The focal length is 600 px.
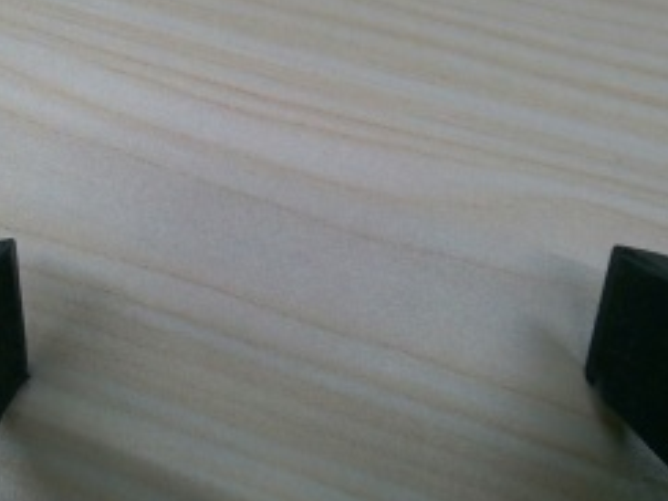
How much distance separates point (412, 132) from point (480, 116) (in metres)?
0.01

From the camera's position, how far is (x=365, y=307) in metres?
0.11

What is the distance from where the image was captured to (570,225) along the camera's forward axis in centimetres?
12.3

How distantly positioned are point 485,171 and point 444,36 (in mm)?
35

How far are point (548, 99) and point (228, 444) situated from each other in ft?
0.32

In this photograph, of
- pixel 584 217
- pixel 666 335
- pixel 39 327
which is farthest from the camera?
pixel 584 217

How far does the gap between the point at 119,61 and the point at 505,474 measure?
111 mm

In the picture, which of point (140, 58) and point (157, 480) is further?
point (140, 58)

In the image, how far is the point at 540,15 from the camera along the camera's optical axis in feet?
0.47

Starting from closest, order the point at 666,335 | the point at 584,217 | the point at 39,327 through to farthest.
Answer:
1. the point at 666,335
2. the point at 39,327
3. the point at 584,217

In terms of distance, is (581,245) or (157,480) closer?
(157,480)

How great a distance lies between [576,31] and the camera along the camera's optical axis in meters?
0.14

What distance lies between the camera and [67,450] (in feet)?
0.31

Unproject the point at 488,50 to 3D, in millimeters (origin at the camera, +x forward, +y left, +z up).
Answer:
(137, -34, 45)

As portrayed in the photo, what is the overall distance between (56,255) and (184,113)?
0.130 ft

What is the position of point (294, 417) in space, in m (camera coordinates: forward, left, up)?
(0.103, 0.007, -0.028)

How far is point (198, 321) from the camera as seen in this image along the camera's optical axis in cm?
10.6

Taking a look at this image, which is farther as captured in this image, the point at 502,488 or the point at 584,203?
the point at 584,203

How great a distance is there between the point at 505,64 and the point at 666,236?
0.156 ft

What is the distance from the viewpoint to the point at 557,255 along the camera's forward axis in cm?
12.0

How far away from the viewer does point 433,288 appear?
11.4 centimetres

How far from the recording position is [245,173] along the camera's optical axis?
11.8 cm

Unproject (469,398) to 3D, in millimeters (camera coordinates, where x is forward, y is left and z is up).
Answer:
(108, -23, -25)
